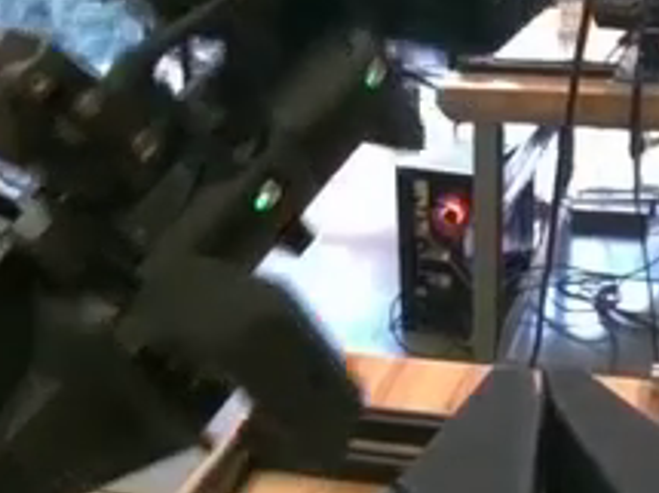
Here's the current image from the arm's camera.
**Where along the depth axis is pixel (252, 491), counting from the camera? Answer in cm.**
75 cm from the camera.

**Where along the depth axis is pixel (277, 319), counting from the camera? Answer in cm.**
25 cm from the camera.

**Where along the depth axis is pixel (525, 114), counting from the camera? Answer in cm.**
195 cm from the camera.

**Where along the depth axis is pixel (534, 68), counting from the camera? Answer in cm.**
211 cm from the camera.

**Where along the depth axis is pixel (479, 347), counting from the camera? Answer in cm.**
219 cm from the camera.

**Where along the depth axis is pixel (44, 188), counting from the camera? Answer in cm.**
28 cm from the camera.

